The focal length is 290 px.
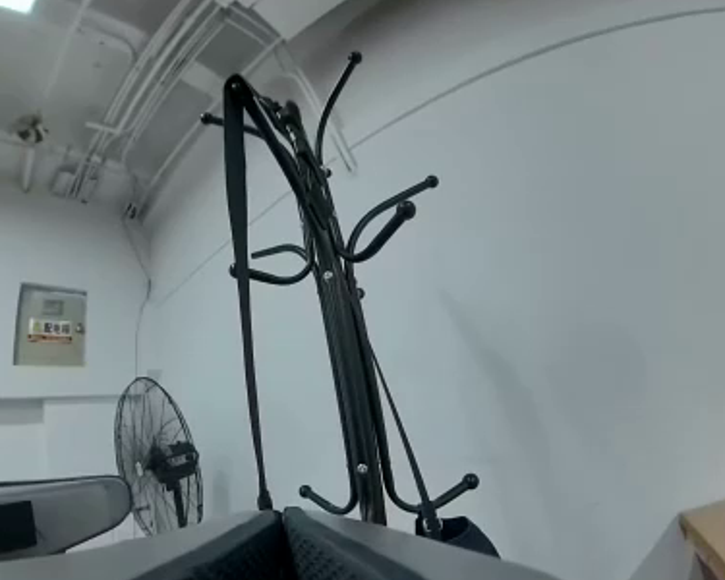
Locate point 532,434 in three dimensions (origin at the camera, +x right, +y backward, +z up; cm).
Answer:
(47.2, -70.2, -34.9)

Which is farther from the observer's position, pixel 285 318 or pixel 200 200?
pixel 200 200

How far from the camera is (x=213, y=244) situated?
1.617 metres

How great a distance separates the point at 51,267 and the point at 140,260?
29.64 inches

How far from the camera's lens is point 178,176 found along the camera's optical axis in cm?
201.2

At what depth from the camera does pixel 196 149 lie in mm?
1935

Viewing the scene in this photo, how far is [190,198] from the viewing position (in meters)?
1.867

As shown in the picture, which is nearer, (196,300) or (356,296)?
(356,296)

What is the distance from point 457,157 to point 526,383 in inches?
28.82

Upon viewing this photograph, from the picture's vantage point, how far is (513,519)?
0.643m

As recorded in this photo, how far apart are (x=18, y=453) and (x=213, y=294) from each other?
1702 mm

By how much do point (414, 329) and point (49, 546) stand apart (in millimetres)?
932

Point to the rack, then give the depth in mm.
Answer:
(339, 314), 375 mm

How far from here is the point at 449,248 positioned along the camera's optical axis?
94.6 cm

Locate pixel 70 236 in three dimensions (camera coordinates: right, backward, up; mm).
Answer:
(-2188, -1604, 570)

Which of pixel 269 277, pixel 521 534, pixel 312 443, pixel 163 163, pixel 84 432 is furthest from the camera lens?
pixel 163 163

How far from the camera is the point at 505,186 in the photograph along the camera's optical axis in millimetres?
912

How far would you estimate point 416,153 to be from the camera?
108.3 cm

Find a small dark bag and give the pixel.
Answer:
[470,536]

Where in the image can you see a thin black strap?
(244, 306)
